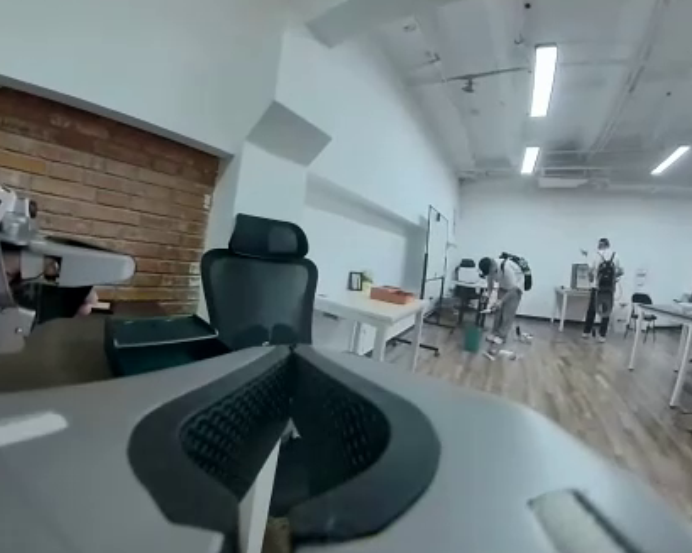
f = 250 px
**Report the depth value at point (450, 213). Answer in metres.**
around 4.08 m

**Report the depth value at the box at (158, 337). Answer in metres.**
around 0.47 m

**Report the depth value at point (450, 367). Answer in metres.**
around 2.50 m

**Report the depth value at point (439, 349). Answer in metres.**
around 2.93 m

